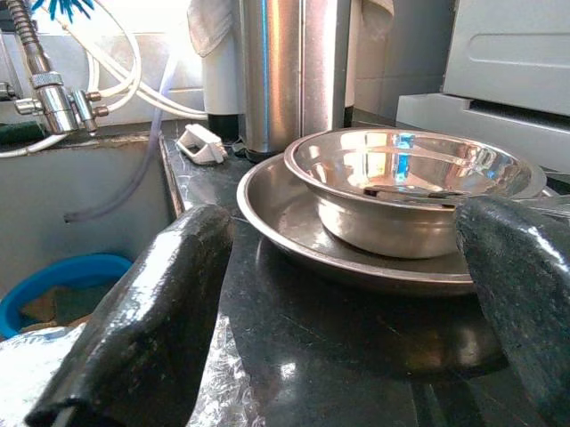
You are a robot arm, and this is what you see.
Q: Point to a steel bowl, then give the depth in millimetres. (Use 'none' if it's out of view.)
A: (x=406, y=181), 253 millimeters
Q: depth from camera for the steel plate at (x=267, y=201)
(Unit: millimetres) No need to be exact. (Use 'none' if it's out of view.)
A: ~238 millimeters
